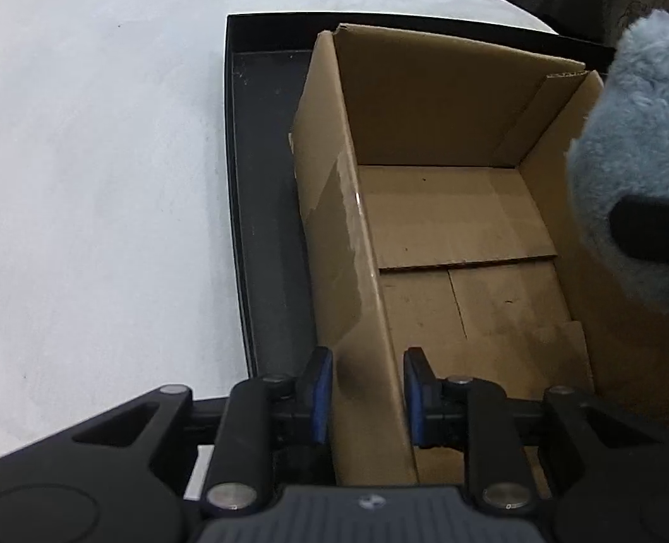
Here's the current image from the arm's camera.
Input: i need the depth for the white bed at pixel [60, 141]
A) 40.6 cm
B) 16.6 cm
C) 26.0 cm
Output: C
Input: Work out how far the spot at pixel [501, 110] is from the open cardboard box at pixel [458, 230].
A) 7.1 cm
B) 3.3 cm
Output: A
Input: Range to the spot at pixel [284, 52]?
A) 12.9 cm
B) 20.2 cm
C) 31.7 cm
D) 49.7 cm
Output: C
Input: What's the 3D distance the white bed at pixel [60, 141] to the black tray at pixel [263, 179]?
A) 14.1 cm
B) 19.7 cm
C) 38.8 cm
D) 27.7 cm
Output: A
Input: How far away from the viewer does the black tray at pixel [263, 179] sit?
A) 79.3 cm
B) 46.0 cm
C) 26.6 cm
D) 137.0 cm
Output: C
